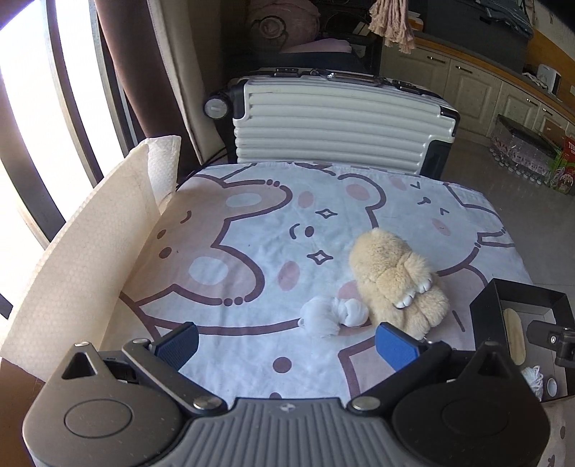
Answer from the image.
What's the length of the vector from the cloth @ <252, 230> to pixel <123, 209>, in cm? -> 21.1 cm
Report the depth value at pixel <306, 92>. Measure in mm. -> 432 mm
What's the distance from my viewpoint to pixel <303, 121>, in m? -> 0.481 m
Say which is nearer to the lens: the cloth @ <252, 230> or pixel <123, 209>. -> Pixel <123, 209>
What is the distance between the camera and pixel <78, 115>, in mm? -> 307 mm
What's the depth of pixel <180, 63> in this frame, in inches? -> 13.8 in
